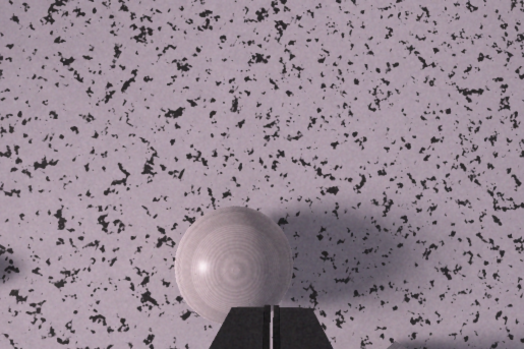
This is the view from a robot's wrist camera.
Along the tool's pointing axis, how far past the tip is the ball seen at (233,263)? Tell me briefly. Approximately 6.4 centimeters.
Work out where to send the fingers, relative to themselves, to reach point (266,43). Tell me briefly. The move is 0.4 centimeters left, 4.6 centimeters up and 17.3 centimeters forward.
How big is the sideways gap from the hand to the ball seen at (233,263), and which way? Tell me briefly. That's 1.6 centimeters left.
